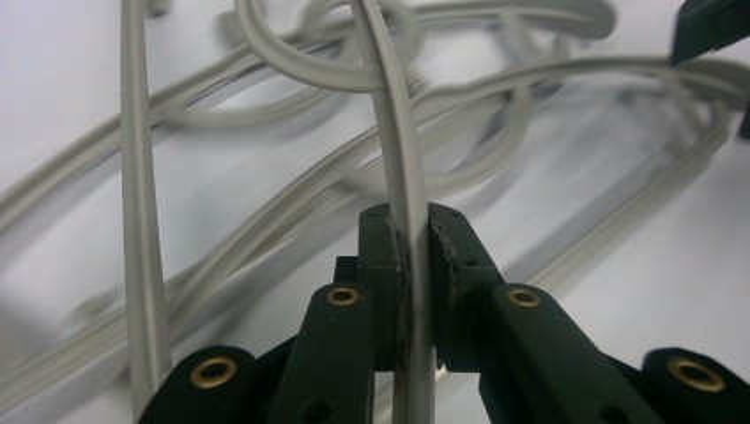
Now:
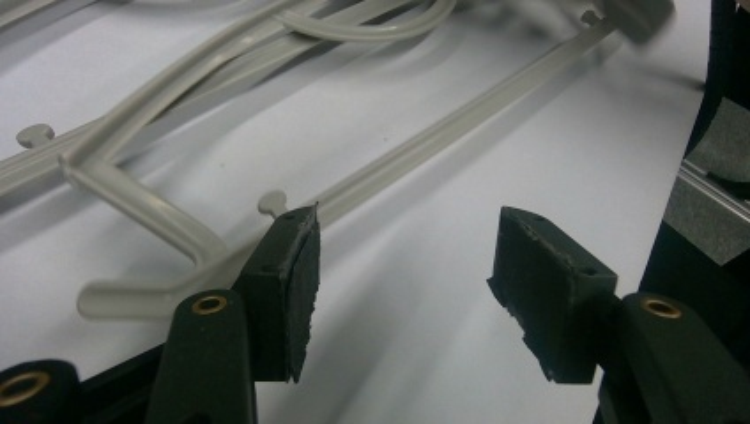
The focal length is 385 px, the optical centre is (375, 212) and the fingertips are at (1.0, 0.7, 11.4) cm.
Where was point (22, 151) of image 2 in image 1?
[80, 328]
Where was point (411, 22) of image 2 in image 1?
[473, 168]
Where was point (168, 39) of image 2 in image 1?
[218, 171]
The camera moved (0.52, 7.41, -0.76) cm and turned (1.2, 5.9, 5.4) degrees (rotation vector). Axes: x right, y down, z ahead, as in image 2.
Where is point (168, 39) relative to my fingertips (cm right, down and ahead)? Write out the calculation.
Match in image 1: (218, 171)
Lens distortion: small
With the camera's turn undone = (218, 171) rotated by (-1.2, -5.9, -5.4) degrees = (167, 195)
Parallax in y = 195 - 39 = 156 px
Pixels from centre = 195 - 212 = -17 px
Depth = (focal length × move down - pixels from centre × move ahead) / parallax = (385 × 7.41 - (-17) × (-0.76)) / 156 = (2852.85 - 12.92) / 156 = 2839.93 / 156 = 18.2 cm
Right of the camera ≈ -9.9 cm
Down from the camera ≈ -8.3 cm
Offset = (right, down, depth) - fingertips = (-9.9, -8.3, 18.2) - (1.0, 0.7, 11.4) = (-10.9, -9.0, 6.8) cm
Between the fingers? no
